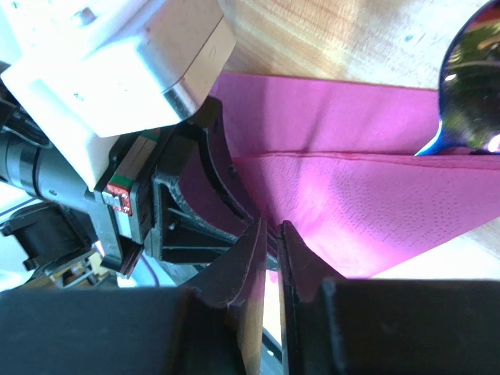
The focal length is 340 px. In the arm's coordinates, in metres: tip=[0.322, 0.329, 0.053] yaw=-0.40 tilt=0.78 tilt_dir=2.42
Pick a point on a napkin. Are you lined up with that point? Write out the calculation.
Napkin: pixel (325, 136)
Where the gripper would land if lowered straight down: (320, 187)
Gap right in the image ~ 0.001 m
Gap up in the image ~ 0.030 m
Image right, in the arm's axes = (cos(yaw), sin(yaw)) = (cos(-0.40), sin(-0.40)) = (0.921, -0.389)
Image up, in the arm's axes = (-sin(yaw), cos(yaw)) = (0.389, 0.921)
Move = gap right * image right + gap up * image up = 0.001 * (0.921, -0.389) + 0.030 * (0.389, 0.921) = (0.013, 0.027) m
New position = tip + move = (0.322, 0.329) + (0.013, 0.027) = (0.335, 0.356) m
Length of the move = sqrt(0.013**2 + 0.027**2) = 0.030 m
Lined up (within 0.02 m)? 0.030 >= 0.02, so no
